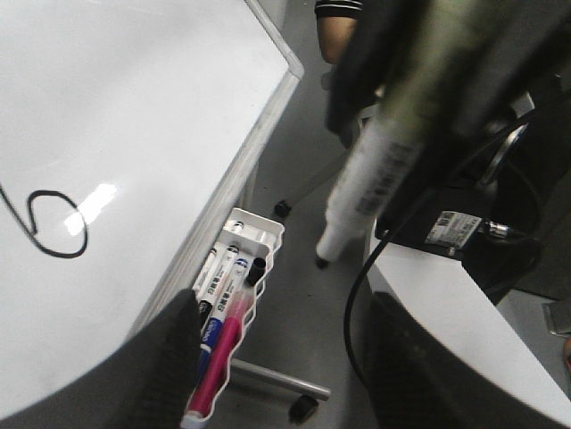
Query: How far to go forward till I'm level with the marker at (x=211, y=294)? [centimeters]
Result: 28.9
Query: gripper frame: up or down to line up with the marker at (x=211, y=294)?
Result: down
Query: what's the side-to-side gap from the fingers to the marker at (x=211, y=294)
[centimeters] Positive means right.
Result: -7.2
